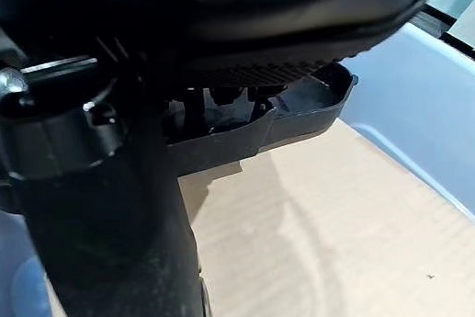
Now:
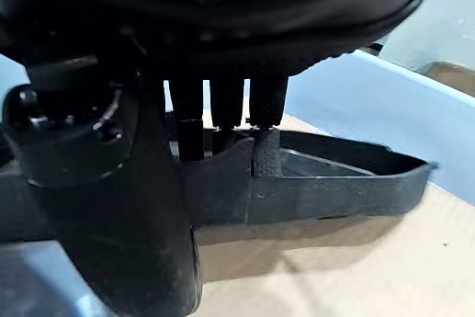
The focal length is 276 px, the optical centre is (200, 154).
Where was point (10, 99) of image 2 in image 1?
on the gripper
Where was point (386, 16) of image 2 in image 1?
on the gripper
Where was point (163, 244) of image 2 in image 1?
on the gripper
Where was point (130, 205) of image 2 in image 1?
on the gripper
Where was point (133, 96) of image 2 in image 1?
on the gripper
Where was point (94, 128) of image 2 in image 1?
on the gripper
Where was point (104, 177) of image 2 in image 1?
on the gripper
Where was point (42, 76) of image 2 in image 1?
on the gripper
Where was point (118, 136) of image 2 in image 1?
on the gripper
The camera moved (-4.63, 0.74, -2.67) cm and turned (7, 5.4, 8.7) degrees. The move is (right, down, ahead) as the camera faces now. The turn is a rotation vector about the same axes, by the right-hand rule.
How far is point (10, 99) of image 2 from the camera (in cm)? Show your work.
In image 1: it moves with the camera, so can't triangulate
Estimated depth ≈ 6.0 cm
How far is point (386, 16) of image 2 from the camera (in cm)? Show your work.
In image 1: it moves with the camera, so can't triangulate
Estimated depth ≈ 6.0 cm
